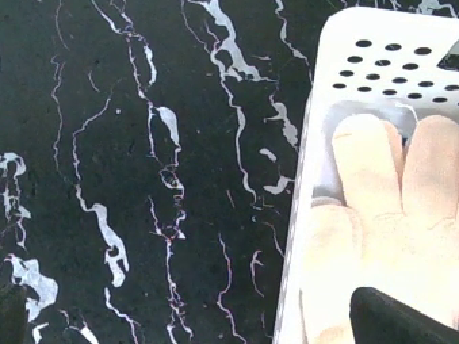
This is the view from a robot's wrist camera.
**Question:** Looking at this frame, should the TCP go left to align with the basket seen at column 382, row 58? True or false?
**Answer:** False.

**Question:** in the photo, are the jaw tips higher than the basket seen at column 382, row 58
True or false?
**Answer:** False.

